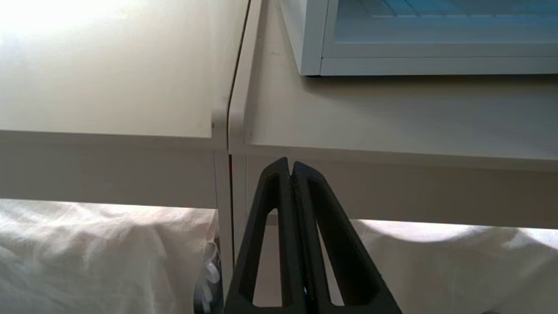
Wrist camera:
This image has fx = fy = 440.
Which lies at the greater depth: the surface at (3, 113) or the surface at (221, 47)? The surface at (221, 47) is deeper.
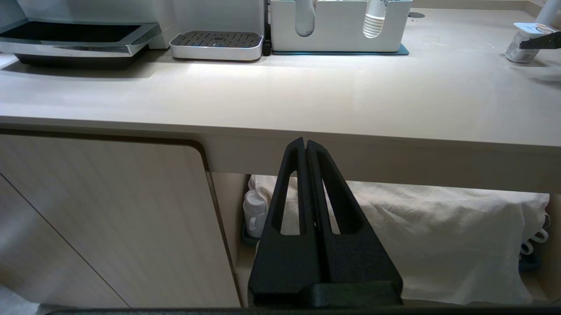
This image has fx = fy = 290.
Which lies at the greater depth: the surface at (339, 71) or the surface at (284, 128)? The surface at (339, 71) is deeper.
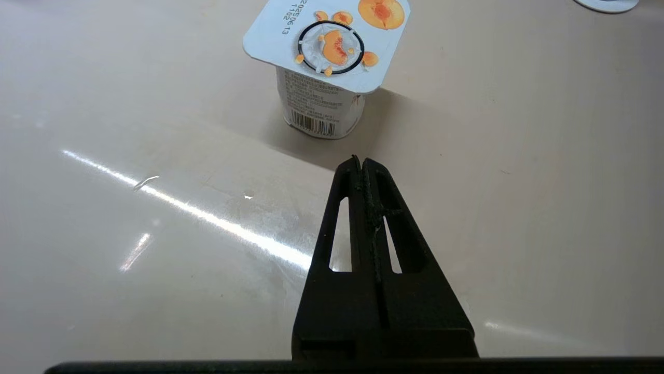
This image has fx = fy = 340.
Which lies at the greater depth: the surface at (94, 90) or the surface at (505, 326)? The surface at (94, 90) is deeper.
